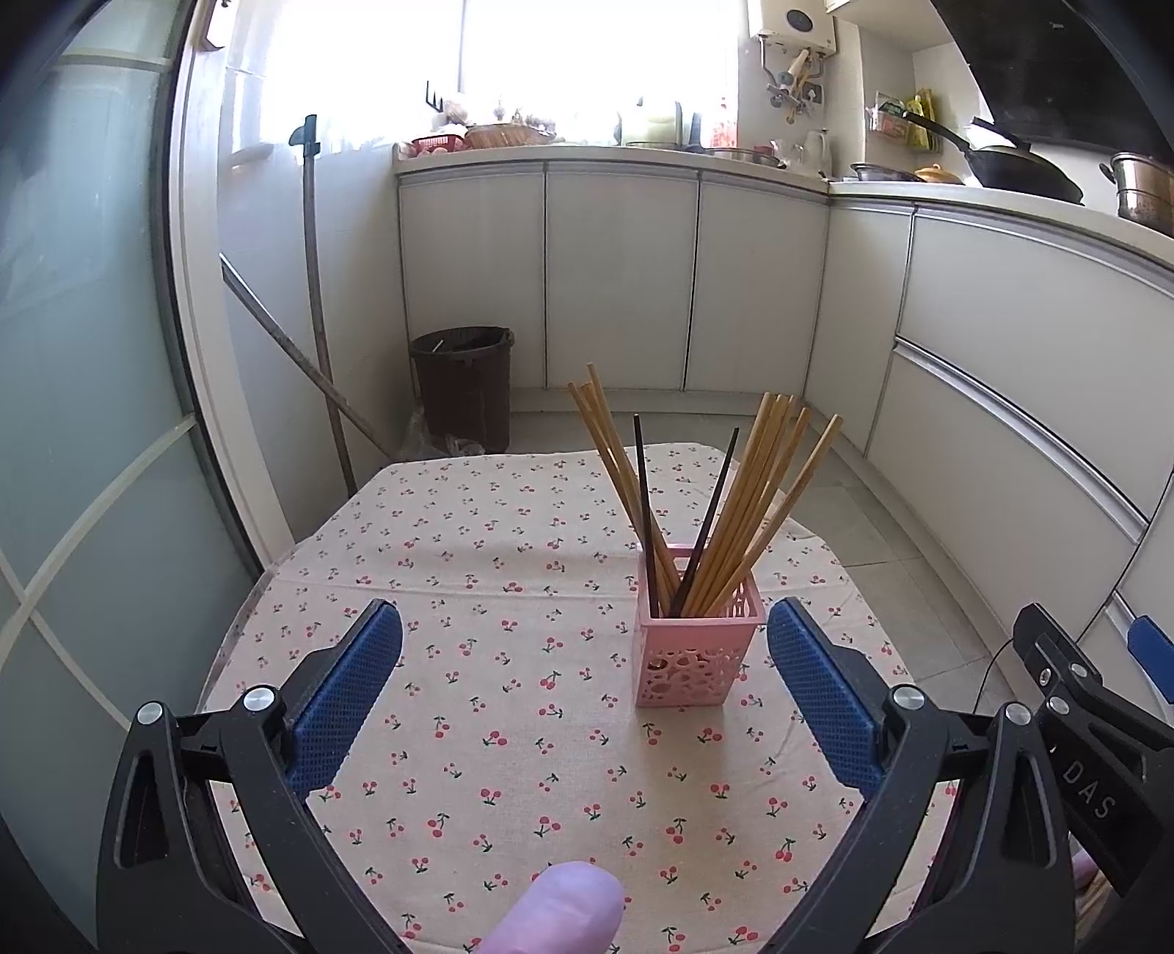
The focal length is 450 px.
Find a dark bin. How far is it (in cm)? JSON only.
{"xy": [466, 387], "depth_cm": 98.3}
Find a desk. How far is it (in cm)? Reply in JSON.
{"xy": [454, 558], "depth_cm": 43.3}
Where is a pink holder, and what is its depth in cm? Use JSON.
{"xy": [695, 652], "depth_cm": 26.2}
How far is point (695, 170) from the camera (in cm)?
96.2
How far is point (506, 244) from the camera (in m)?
1.063
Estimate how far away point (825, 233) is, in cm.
103.8
